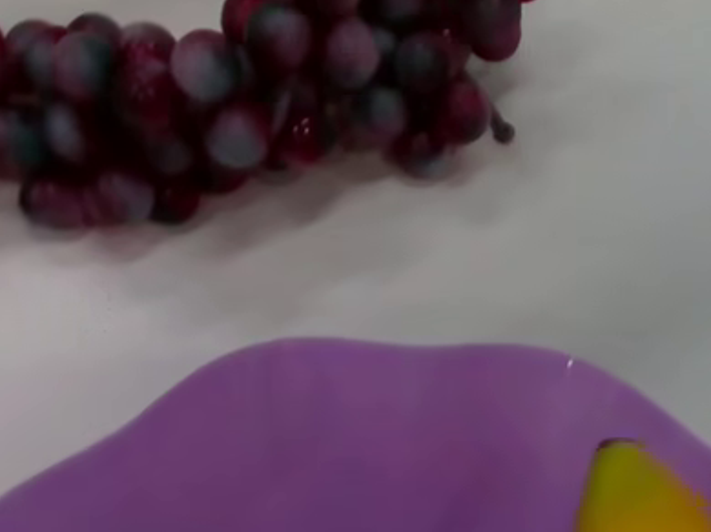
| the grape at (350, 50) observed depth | 0.30 m. |
